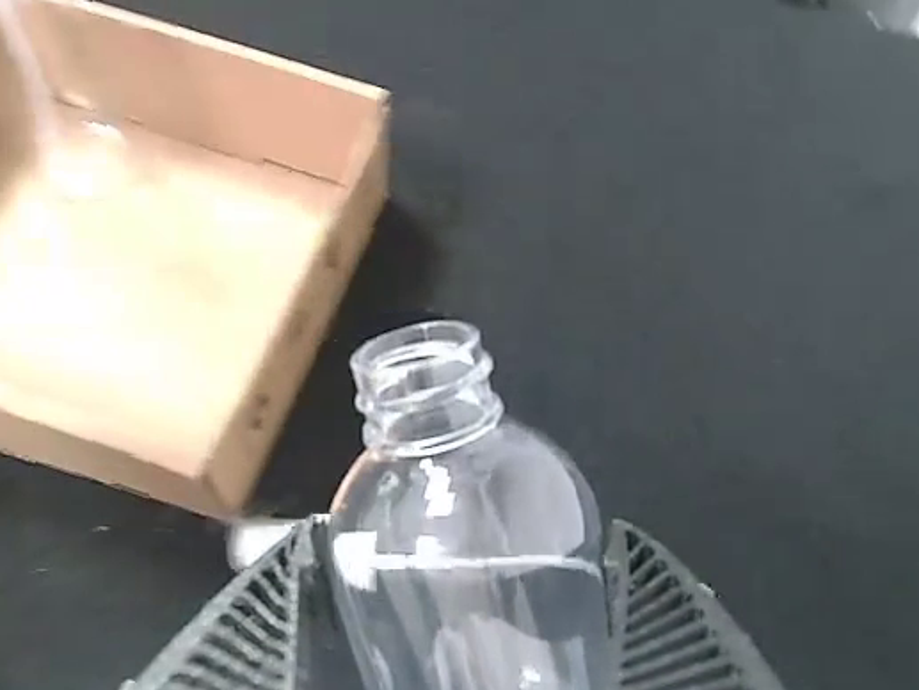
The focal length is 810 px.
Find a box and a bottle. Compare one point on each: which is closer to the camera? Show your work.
Box: pixel (125, 328), depth ≈ 28.7 cm
Bottle: pixel (464, 523), depth ≈ 11.3 cm
Comparison: 11.3 < 28.7
Closer: bottle
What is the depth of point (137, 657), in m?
0.245
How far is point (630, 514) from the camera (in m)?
0.277
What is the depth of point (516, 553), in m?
0.113
